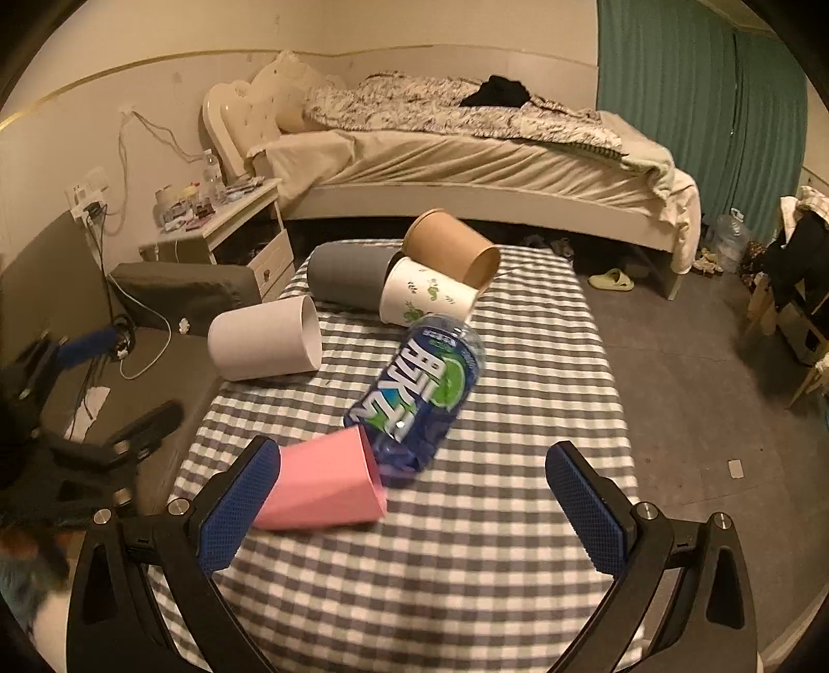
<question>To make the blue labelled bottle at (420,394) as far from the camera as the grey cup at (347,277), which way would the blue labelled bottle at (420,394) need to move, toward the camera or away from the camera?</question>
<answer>Away from the camera</answer>
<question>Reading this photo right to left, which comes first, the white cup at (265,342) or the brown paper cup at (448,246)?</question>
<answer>The brown paper cup</answer>
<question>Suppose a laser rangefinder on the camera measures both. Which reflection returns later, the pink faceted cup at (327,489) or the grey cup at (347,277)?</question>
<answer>The grey cup</answer>
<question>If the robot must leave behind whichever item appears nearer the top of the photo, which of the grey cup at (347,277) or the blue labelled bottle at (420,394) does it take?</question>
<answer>The blue labelled bottle</answer>
